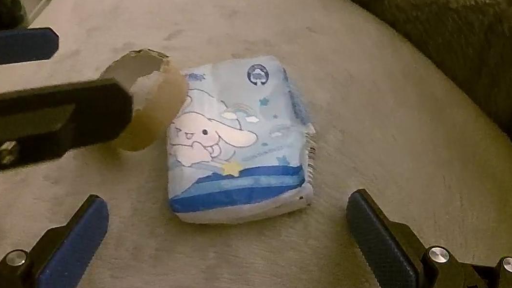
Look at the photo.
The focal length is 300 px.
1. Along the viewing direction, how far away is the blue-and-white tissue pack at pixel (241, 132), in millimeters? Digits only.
120
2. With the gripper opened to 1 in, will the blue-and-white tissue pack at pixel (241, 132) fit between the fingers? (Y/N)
N
